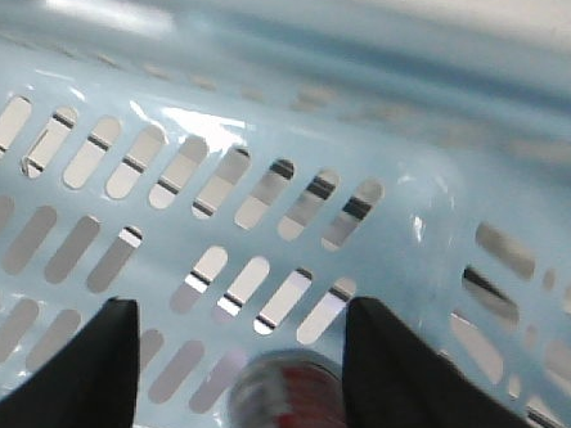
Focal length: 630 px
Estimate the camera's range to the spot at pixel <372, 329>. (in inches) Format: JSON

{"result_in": 4.5}

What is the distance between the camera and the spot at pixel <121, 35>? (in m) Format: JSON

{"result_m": 0.104}

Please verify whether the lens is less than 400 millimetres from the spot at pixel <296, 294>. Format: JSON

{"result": true}

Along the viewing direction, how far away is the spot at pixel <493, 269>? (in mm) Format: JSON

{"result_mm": 255}

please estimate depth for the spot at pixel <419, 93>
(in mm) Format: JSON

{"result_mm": 86}

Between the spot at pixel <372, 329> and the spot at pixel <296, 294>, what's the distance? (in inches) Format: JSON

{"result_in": 5.8}

